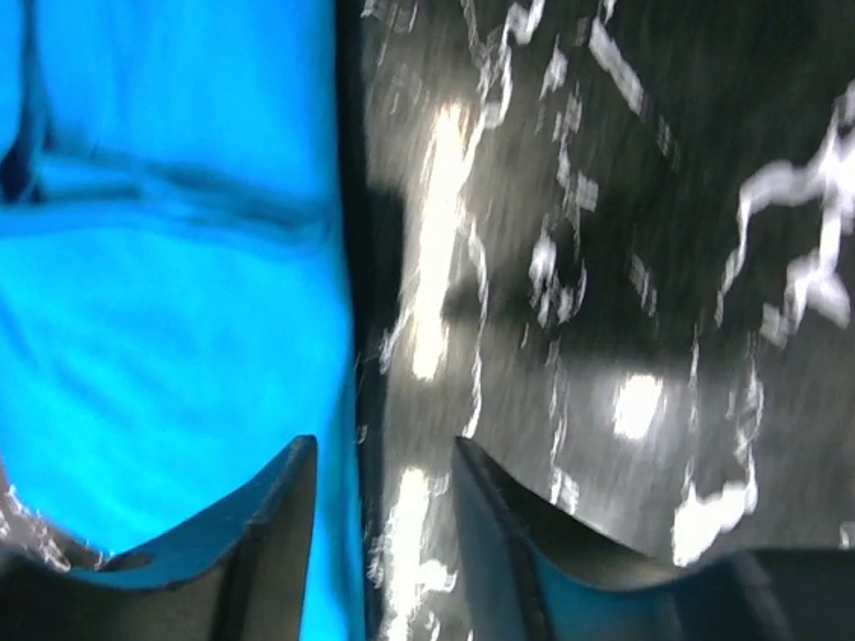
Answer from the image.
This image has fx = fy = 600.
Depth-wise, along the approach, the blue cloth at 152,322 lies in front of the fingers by 6 centimetres.
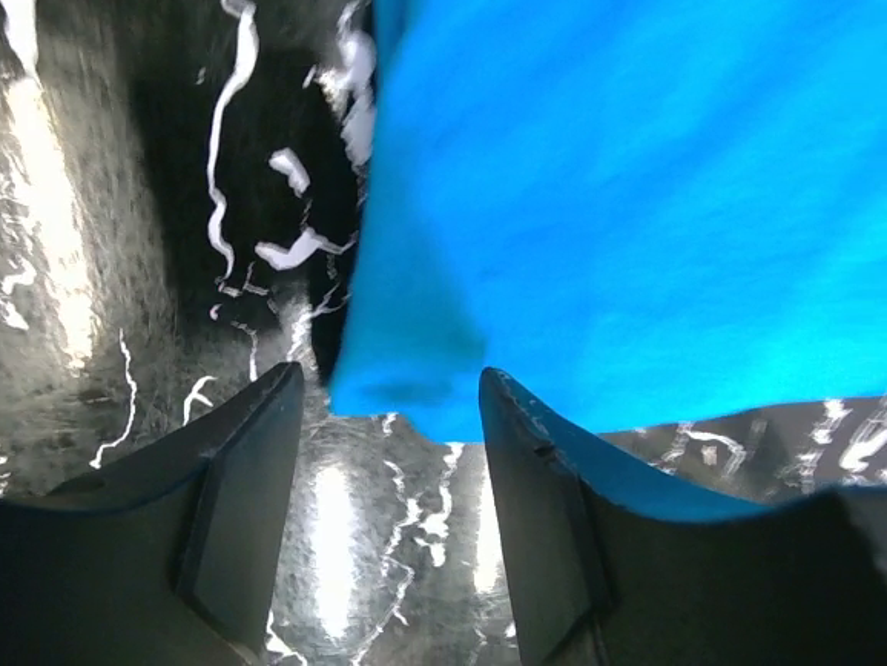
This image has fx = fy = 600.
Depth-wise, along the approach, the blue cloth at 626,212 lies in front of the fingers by 3 centimetres.
